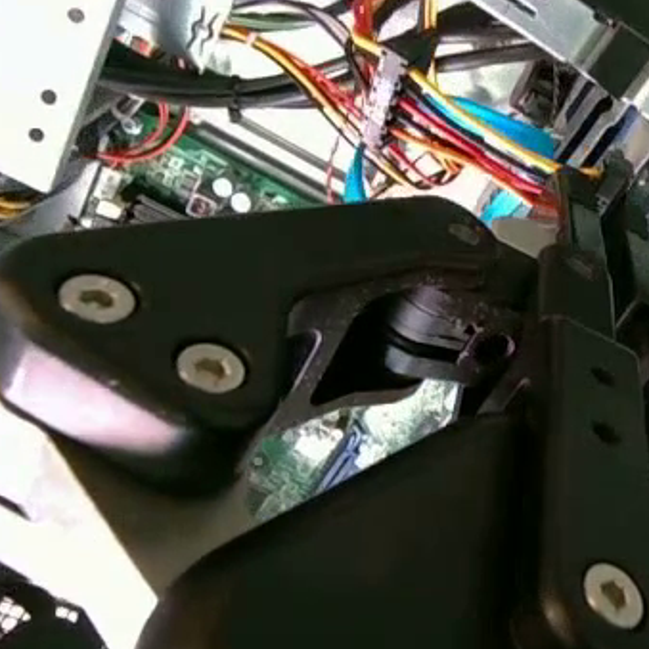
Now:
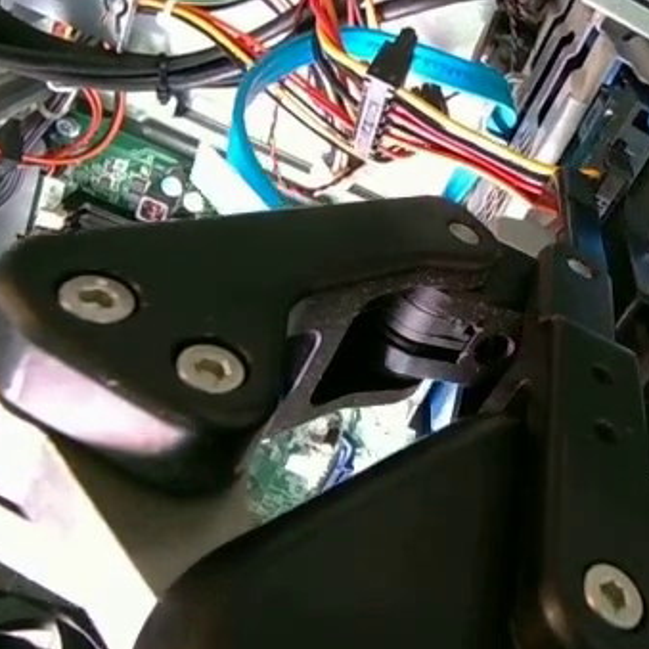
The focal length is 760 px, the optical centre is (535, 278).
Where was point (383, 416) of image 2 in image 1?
[392, 408]
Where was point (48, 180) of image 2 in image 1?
[107, 172]
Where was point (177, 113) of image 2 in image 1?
[231, 121]
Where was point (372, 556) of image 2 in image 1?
on the gripper
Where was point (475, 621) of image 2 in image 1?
on the gripper
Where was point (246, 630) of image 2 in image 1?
on the gripper
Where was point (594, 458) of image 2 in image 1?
on the gripper
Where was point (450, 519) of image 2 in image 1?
on the gripper
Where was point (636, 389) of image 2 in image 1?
on the gripper
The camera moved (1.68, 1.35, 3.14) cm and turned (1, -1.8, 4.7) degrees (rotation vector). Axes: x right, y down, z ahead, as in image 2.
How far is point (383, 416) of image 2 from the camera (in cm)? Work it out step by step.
Match in image 1: (392, 408)
Lens distortion: small
With the camera's turn undone = (392, 408) rotated by (-1, 1.8, -4.7) degrees = (428, 431)
Parallax in x = 428 - 383 = 45 px
Pixels from centre = 428 - 535 = -107 px
Depth = (focal length × move right - pixels from centre × move ahead) / parallax = (760 × 1.68 - (-107) × 3.14) / 45 = (1276.8 - (-335.98)) / 45 = 1612.78 / 45 = 35.8 cm
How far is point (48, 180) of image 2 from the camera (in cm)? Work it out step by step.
Match in image 1: (107, 172)
Lens distortion: small
With the camera's turn undone = (107, 172) rotated by (-1, 1.8, -4.7) degrees = (132, 221)
Parallax in x = 132 - 48 = 84 px
Pixels from centre = 132 - 535 = -403 px
Depth = (focal length × move right - pixels from centre × move ahead) / parallax = (760 × 1.68 - (-403) × 3.14) / 84 = (1276.8 - (-1265.42)) / 84 = 2542.22 / 84 = 30.3 cm
